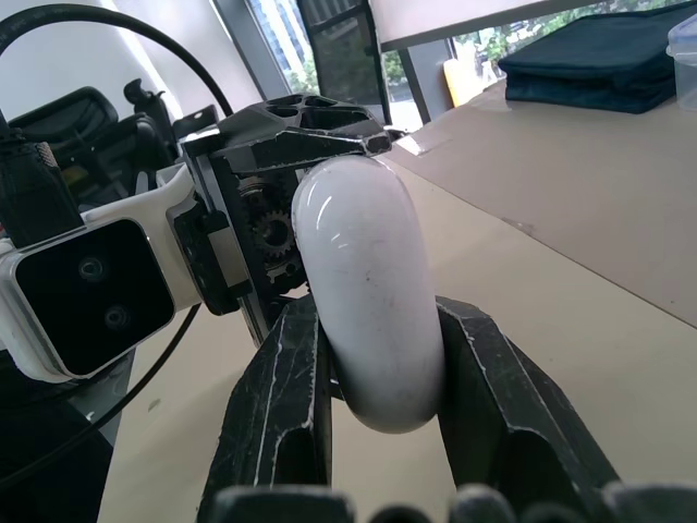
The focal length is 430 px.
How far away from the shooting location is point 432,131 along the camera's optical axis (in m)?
0.648

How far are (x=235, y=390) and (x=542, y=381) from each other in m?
0.047

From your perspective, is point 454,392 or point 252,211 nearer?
point 454,392

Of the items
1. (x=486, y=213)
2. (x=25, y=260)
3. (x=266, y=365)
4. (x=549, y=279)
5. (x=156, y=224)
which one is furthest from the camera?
(x=486, y=213)

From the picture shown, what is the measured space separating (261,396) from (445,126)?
0.638 m

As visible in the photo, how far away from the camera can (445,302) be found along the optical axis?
0.086 m

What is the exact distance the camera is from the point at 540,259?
0.330 m

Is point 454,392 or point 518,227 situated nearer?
point 454,392

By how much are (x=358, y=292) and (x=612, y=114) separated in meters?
0.508

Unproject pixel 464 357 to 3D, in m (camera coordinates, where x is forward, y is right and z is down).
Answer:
(0.071, 0.019, 0.016)

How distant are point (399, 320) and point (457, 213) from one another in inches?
14.96

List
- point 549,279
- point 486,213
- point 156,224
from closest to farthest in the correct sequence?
point 156,224 < point 549,279 < point 486,213

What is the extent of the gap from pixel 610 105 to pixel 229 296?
48.6 centimetres

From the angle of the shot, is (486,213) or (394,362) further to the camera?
(486,213)

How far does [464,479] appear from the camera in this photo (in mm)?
68

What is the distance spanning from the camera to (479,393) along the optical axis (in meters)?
0.064

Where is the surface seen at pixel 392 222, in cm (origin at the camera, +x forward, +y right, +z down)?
(7.3, 0.7, -0.7)

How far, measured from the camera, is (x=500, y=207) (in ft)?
1.345

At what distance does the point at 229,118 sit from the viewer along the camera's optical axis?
0.133 m

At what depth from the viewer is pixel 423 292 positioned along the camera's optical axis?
0.075 meters

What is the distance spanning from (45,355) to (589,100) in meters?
0.551

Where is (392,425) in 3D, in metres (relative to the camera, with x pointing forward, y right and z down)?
(0.077, 0.008, 0.029)

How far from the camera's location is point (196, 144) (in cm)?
13.3
